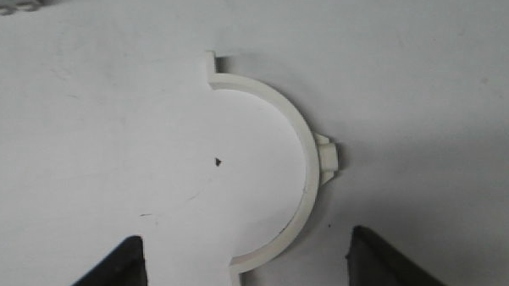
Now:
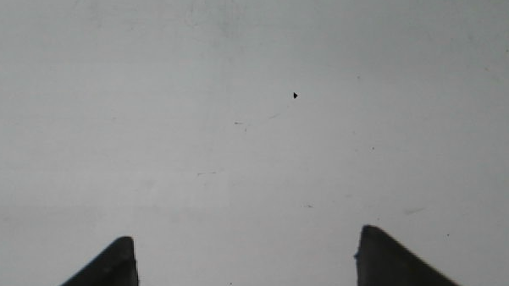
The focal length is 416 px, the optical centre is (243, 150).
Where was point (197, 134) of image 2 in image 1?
[96, 238]
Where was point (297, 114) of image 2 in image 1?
[224, 190]
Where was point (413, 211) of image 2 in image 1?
out of view
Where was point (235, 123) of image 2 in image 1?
[144, 213]
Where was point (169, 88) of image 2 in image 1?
[49, 176]
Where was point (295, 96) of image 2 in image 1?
[218, 162]
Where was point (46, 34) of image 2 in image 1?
out of view
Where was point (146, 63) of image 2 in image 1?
[12, 144]
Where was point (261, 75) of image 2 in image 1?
[169, 139]
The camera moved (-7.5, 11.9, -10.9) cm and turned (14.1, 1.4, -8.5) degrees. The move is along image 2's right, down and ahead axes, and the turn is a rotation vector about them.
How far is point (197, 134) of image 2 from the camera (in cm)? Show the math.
Same point in image 1: (96, 238)
Lens distortion: small
Without the rotation = (96, 238) rotated by (-14.1, -1.4, 8.5) degrees = (51, 328)
Disparity in y = 328 - 134 = 194 px
Pixels from centre = 328 - 150 = 178 px
Depth = (focal length * move down - pixels from centre * move ahead) / disparity = (416 * 11.9 - 178 * (-10.9)) / 194 = (4950.4 - (-1940.2)) / 194 = 6890.6 / 194 = 35.5 cm
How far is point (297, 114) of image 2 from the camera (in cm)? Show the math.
Same point in image 1: (224, 190)
Lens distortion: small
Without the rotation = (224, 190) rotated by (-14.1, -1.4, 8.5) degrees = (199, 294)
Disparity in y = 294 - 114 = 180 px
Pixels from centre = 294 - 150 = 144 px
Depth = (focal length * move down - pixels from centre * move ahead) / disparity = (416 * 11.9 - 144 * (-10.9)) / 180 = (4950.4 - (-1569.6)) / 180 = 6520 / 180 = 36.2 cm
